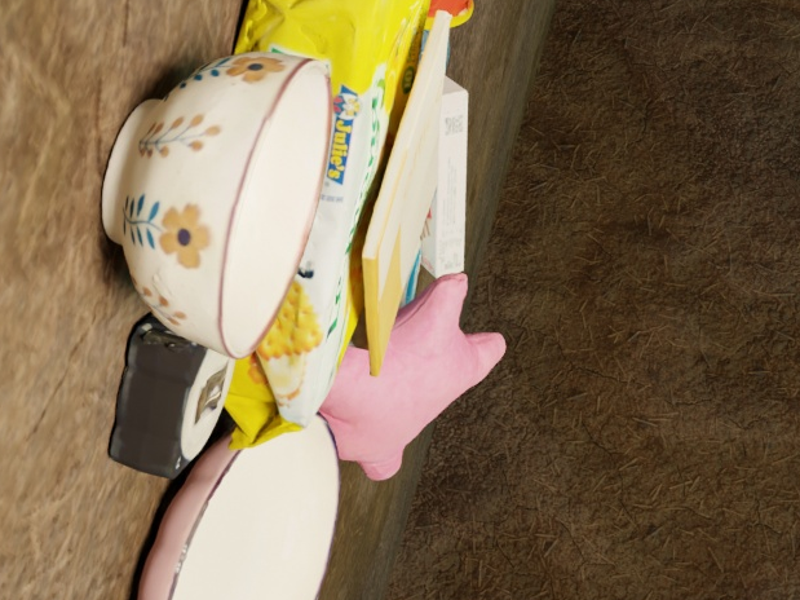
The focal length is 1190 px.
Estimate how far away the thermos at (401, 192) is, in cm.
76.9
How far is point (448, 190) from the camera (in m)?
0.903
